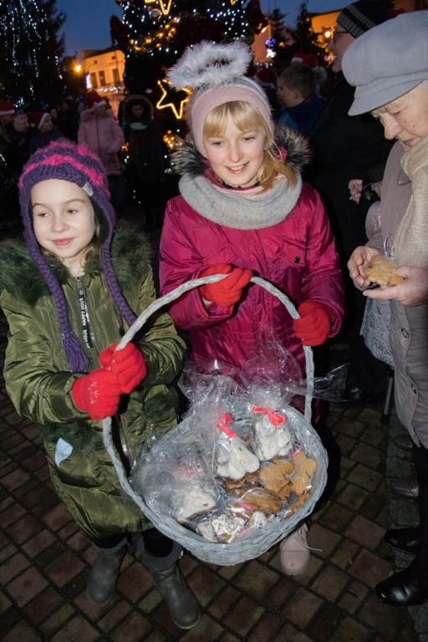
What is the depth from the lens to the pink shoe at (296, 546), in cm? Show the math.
Edges: (294, 531), (299, 575)
Real size across the view ≈ 24.8 cm
Apparent size = sqrt((299 - 294)^2 + (575 - 531)^2) = 44 px
Focal length ≈ 430 px
Distance from the camera = focal length * real size / apparent size = 430 * 24.8 / 44 = 242.4 cm
